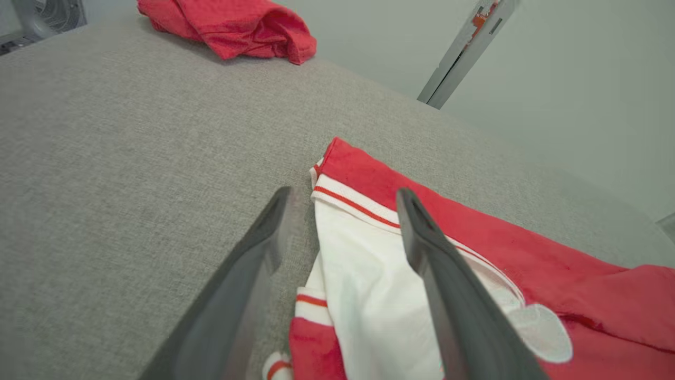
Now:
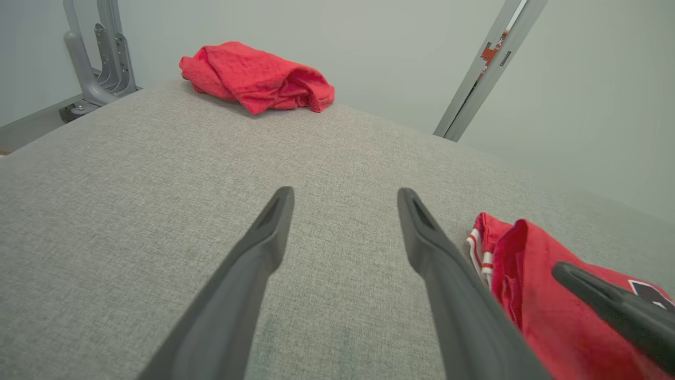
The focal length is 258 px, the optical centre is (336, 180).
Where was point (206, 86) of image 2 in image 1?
[167, 22]
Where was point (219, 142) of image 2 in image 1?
[181, 89]
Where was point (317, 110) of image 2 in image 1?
[297, 62]
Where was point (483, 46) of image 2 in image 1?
[474, 11]
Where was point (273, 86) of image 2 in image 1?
[247, 28]
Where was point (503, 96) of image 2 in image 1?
[488, 66]
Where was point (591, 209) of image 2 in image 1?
[560, 183]
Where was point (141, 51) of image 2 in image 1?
out of view
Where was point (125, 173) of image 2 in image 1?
[66, 118]
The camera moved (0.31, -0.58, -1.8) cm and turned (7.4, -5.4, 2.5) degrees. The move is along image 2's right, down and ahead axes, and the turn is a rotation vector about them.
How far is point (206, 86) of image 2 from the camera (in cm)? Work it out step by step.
Match in image 1: (167, 22)
Lens distortion: small
Corrected for the turn = (167, 22) rotated by (-7.4, 5.4, -2.5) degrees = (204, 77)
Shift in y = 77 − 86 = -9 px, too small to triangulate
Depth by eye ≈ 31.3 cm
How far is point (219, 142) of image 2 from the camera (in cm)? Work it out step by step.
Match in image 1: (181, 89)
Lens distortion: small
Corrected for the turn = (181, 89) rotated by (-7.4, 5.4, -2.5) degrees = (214, 134)
Shift in y = 134 − 142 = -8 px, too small to triangulate
Depth by eye ≈ 26.3 cm
